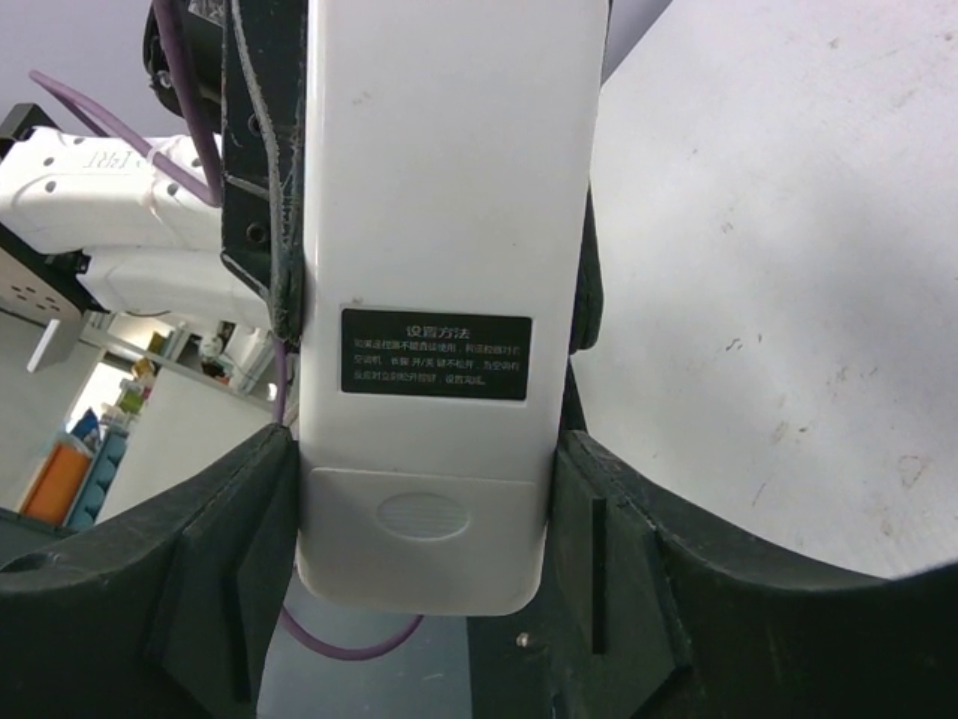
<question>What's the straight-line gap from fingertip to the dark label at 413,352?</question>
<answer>I estimate 3.1 centimetres.</answer>
